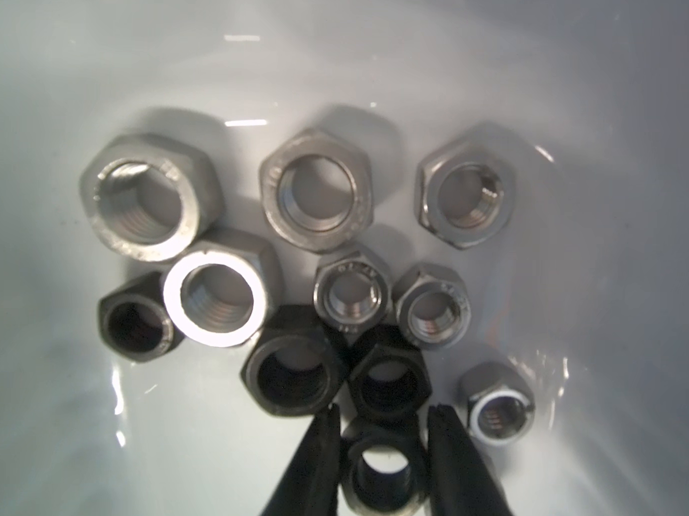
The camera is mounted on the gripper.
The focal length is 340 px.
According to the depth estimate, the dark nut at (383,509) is 8.2 cm from the camera.
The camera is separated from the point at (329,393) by 8.4 cm.
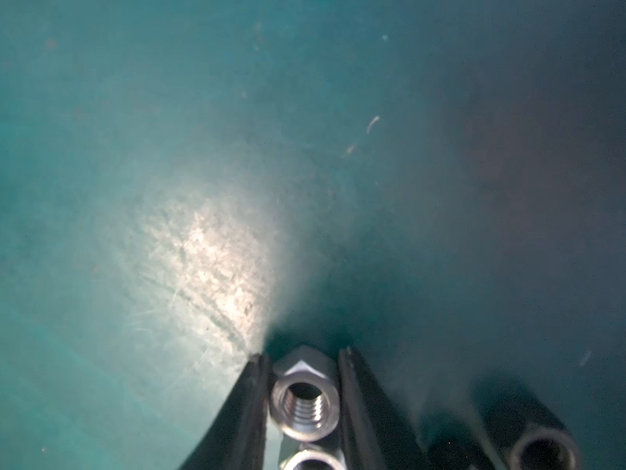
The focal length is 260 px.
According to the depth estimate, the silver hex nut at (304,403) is 9.1 cm from the camera.
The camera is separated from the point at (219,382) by 10.0 cm.
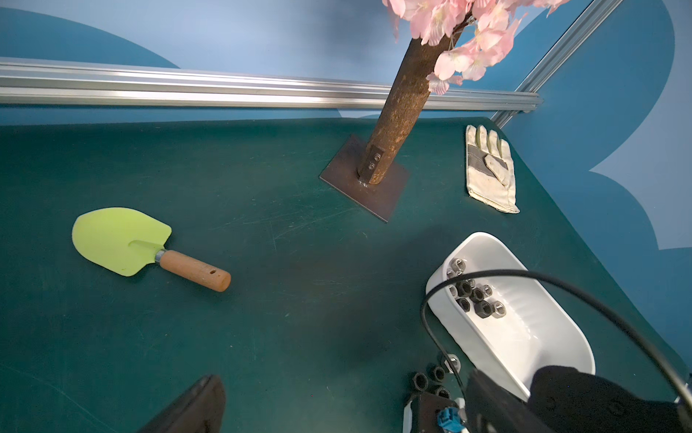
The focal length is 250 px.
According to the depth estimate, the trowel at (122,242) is 28.3 cm from the camera.
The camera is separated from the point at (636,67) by 53.2 cm.
